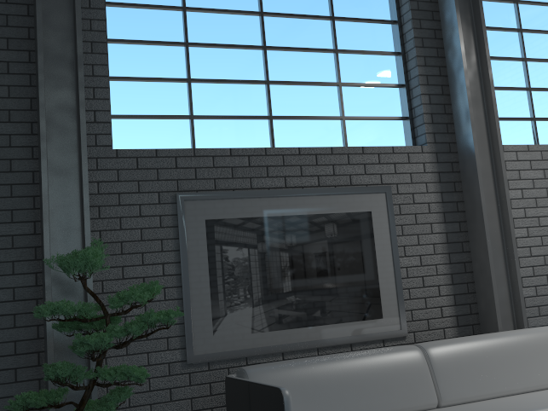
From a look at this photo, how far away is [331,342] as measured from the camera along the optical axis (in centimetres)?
484

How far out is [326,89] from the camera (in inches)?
210

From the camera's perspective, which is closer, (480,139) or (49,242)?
(49,242)

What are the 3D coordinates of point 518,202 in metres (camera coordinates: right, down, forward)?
(1.81, -0.02, 5.53)

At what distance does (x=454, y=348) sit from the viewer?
14.2 feet

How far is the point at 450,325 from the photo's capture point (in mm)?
5177

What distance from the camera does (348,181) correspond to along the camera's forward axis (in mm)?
5067

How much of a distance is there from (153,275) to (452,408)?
185cm

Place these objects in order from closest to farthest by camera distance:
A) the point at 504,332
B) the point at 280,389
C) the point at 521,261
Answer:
the point at 280,389
the point at 504,332
the point at 521,261

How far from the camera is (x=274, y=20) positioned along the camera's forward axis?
5.27 m

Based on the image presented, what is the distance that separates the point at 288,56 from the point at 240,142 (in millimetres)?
737

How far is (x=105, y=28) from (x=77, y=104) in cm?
63

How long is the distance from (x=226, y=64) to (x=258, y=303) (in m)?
1.62

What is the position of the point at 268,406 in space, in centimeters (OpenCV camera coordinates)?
(-2, 89, 342)

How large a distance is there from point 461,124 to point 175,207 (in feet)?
6.83

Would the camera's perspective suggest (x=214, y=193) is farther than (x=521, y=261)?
No

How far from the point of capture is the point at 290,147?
5.17m

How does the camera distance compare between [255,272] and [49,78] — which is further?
[255,272]

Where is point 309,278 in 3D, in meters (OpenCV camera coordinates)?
(0.23, 0.46, 4.86)

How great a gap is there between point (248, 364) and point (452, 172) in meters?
2.00

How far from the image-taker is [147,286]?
3293 mm

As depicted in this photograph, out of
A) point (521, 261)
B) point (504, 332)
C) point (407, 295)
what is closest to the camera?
point (504, 332)

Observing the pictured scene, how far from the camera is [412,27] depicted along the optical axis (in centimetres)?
543
